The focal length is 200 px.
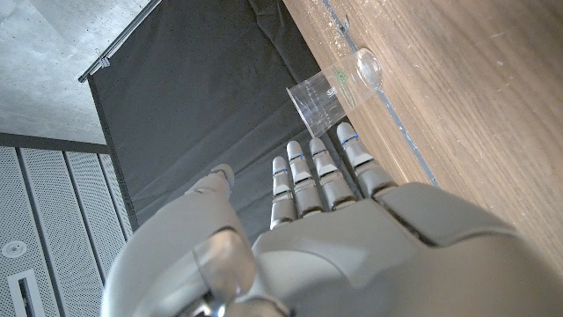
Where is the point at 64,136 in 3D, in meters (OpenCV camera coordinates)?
(-1.434, -0.165, 1.321)

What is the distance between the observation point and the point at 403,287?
0.05 m

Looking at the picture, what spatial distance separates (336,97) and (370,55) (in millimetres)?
69

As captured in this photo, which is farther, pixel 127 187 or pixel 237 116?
pixel 127 187

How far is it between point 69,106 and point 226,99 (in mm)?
1155

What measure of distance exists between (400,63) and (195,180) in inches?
25.31

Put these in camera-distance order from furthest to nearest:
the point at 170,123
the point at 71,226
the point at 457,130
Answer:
the point at 71,226, the point at 170,123, the point at 457,130

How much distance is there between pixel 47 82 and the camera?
981 mm

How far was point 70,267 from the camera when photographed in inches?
41.64

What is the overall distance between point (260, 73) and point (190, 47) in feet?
1.08

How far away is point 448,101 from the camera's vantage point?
0.600ft

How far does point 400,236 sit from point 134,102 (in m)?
1.02

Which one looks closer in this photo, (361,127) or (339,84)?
(339,84)

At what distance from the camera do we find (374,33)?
242mm

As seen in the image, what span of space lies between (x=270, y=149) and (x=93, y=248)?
133.2 cm

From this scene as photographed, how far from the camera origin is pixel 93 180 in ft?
4.54

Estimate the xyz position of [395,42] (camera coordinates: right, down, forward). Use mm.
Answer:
(128, -120, 212)

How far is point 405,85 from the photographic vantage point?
9.22 inches

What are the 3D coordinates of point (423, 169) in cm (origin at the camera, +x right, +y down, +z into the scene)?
(21.7, 0.8, 29.0)

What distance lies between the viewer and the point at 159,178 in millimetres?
727

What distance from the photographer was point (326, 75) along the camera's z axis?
0.28 meters

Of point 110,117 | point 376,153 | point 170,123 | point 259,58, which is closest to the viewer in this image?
point 376,153

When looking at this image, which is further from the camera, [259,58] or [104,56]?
[104,56]
